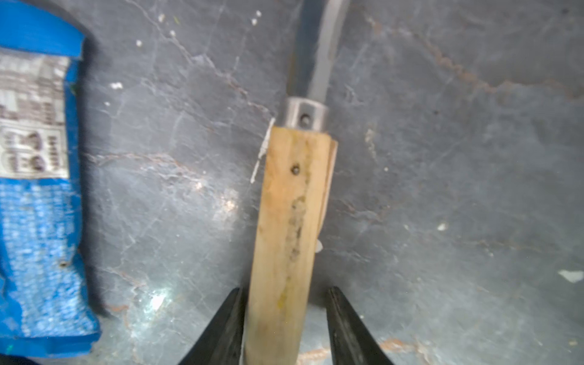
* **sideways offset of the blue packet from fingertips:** Left by 101 mm.
